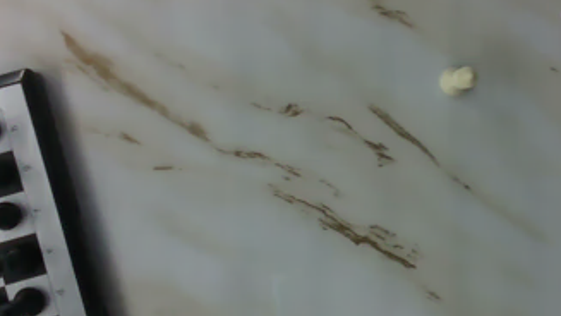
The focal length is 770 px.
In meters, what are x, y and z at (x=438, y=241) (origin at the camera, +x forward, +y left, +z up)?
(0.425, -0.087, -0.046)

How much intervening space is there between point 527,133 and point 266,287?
0.168 m

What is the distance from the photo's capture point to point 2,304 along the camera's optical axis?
41.4cm

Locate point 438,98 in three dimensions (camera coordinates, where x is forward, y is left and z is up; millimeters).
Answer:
(425, -88, 33)

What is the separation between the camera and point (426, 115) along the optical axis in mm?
425

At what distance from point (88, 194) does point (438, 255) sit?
19.5cm

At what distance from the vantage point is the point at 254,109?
42.8 cm

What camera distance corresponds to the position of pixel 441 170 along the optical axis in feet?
1.394

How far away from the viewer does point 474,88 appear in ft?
1.392

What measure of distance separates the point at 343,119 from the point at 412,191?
0.055 m

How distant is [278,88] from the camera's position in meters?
0.428

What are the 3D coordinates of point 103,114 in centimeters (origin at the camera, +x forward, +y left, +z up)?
(43.0, 9.7, 2.4)

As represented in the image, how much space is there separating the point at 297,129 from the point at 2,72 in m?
0.163

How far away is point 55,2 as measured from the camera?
0.431 meters

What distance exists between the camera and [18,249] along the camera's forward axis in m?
0.414

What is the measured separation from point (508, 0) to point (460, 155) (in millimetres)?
90

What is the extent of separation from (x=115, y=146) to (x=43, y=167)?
3.9 centimetres

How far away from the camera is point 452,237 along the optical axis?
42.4cm
